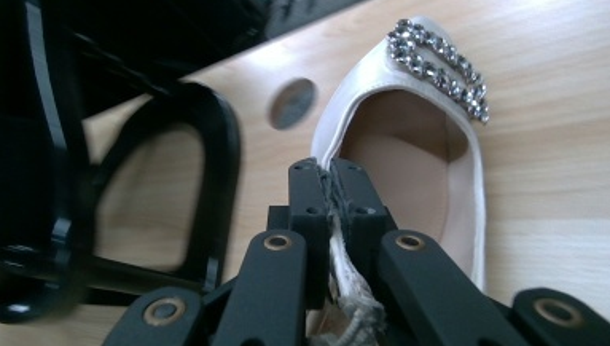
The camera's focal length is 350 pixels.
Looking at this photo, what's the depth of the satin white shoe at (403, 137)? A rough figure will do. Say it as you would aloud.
seven inches
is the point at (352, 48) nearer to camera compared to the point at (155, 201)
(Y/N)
Y
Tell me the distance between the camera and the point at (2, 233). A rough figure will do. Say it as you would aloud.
six inches
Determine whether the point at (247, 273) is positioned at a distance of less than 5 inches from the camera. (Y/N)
Y
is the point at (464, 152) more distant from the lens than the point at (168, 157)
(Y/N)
N
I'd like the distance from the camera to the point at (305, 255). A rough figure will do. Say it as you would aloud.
three inches
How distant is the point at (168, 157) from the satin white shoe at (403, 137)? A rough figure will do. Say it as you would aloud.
eleven inches
